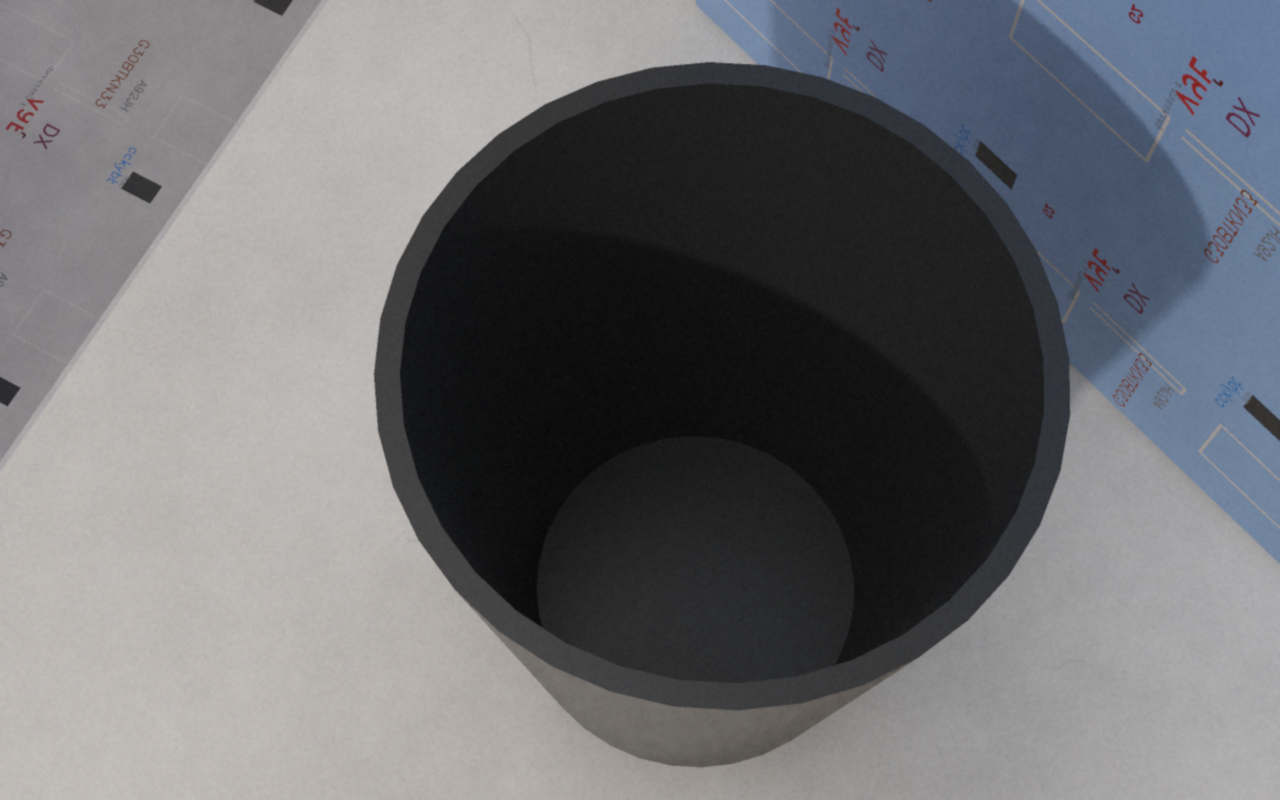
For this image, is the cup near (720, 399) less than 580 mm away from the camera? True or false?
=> True
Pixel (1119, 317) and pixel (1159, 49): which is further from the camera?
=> Pixel (1119, 317).
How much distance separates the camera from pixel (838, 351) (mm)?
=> The depth is 291 mm.
